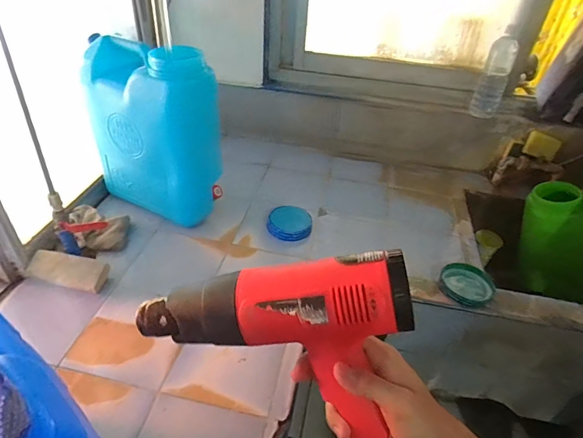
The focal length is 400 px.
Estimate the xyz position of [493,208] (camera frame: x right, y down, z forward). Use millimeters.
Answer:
(660, -34, 1306)

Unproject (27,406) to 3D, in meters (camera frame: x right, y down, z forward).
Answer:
(-0.206, 0.146, 0.311)

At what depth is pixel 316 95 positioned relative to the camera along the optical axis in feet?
4.630

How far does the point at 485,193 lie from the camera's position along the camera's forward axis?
1305mm

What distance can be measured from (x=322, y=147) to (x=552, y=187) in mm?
740

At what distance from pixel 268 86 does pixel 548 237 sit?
3.222ft

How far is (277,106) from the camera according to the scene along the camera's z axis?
4.596 feet

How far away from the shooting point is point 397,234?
1153 millimetres

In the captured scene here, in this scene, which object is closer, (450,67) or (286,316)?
(286,316)

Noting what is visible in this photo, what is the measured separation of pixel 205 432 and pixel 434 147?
1175 millimetres

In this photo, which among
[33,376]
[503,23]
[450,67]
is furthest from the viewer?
[450,67]

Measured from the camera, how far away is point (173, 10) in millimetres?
1282

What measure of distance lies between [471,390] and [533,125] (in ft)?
2.740

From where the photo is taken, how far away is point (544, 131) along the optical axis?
1217mm

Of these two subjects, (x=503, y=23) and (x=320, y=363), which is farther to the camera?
(x=503, y=23)

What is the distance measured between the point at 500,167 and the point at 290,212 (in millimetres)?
776

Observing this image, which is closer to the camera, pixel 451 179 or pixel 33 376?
pixel 33 376

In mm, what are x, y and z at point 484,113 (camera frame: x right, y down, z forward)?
(645, -353, 1332)

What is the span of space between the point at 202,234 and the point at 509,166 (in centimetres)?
103.2

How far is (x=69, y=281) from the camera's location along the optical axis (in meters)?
0.868

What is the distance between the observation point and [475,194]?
1.334 meters

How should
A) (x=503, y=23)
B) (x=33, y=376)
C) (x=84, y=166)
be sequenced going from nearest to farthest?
(x=33, y=376), (x=84, y=166), (x=503, y=23)

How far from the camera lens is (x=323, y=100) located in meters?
1.425
